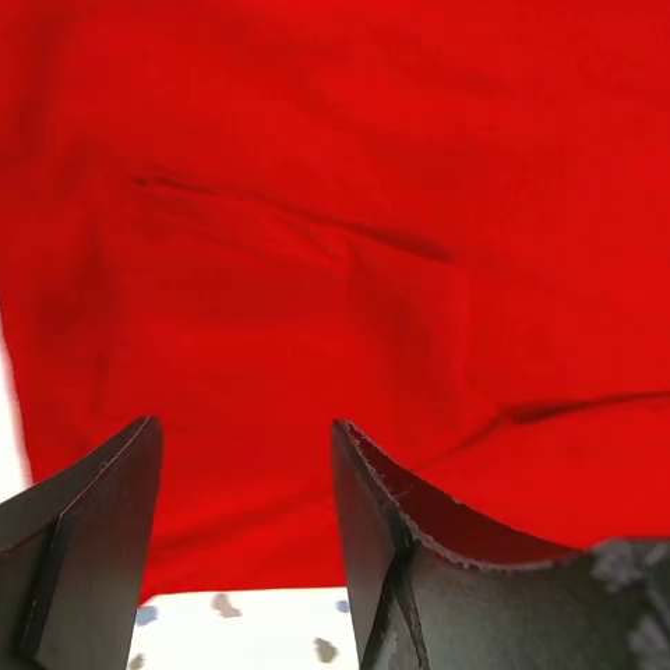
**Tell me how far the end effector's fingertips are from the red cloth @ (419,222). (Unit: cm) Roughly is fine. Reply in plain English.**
The gap is 12 centimetres.

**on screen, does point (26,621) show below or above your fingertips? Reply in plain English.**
Point (26,621) appears below the fingertips in the picture.

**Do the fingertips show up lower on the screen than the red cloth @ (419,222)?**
Yes.

